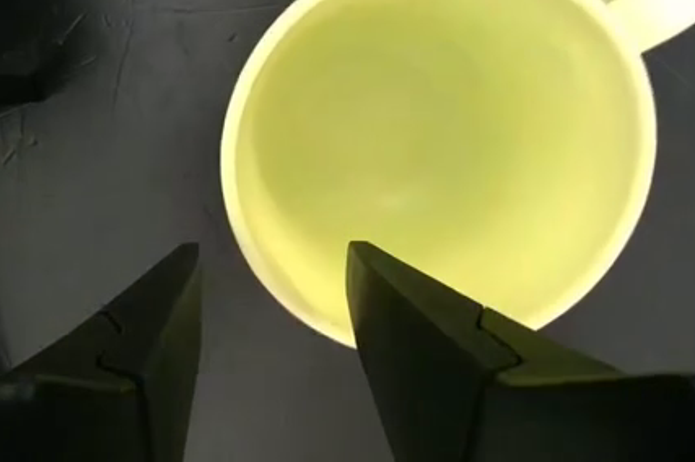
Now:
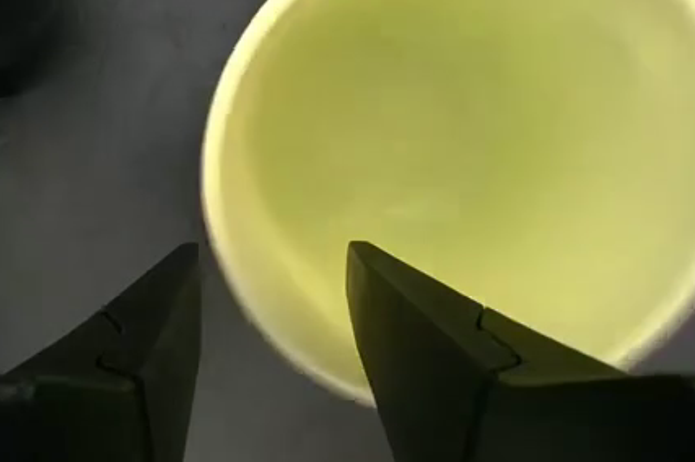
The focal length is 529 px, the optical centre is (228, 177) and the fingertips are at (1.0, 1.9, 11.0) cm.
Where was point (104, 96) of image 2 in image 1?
[123, 100]
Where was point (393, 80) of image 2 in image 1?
[377, 87]
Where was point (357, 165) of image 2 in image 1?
[348, 161]
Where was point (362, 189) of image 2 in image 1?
[352, 182]
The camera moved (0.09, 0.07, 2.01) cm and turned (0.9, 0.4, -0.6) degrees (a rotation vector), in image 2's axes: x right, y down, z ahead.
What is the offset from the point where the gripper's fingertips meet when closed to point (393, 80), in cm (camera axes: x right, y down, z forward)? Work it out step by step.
In image 1: (377, 87)
Lens distortion: small
Corrected for the turn = (377, 87) rotated by (-0.9, -0.4, 0.6) degrees = (374, 97)
Shift in x = 374 - 393 = -19 px
Pixels from centre = 374 - 228 = 146 px
Depth = (focal length * move right - pixels from centre * move ahead) / shift = (529 * 0.09 - 146 * 2.01) / (-19) = (47.61 - 293.46) / (-19) = -245.85 / (-19) = 12.9 cm
Right of the camera = (x - centre x) * depth / focal length = (393 - 228) * 12.9 / 529 = 4.0 cm
Down from the camera = (y - centre y) * depth / focal length = (80 - 177) * 12.9 / 529 = -2.4 cm
Offset = (right, down, depth) - fingertips = (4.0, -2.4, 12.9) - (1.0, 1.9, 11.0) = (3.0, -4.3, 1.9) cm
Between the fingers? no
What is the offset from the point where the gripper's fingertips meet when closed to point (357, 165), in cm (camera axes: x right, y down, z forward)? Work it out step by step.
In image 1: (348, 161)
Lens distortion: small
Corrected for the turn = (348, 161) rotated by (-0.9, -0.4, 0.6) degrees = (344, 171)
Shift in x = 344 - 357 = -13 px
Pixels from centre = 344 - 228 = 116 px
Depth = (focal length * move right - pixels from centre * move ahead) / shift = (529 * 0.09 - 116 * 2.01) / (-13) = (47.61 - 233.16) / (-13) = -185.55 / (-13) = 14.3 cm
Right of the camera = (x - centre x) * depth / focal length = (357 - 228) * 14.3 / 529 = 3.5 cm
Down from the camera = (y - centre y) * depth / focal length = (165 - 177) * 14.3 / 529 = -0.3 cm
Offset = (right, down, depth) - fingertips = (3.5, -0.3, 14.3) - (1.0, 1.9, 11.0) = (2.5, -2.2, 3.3) cm
Between the fingers? no
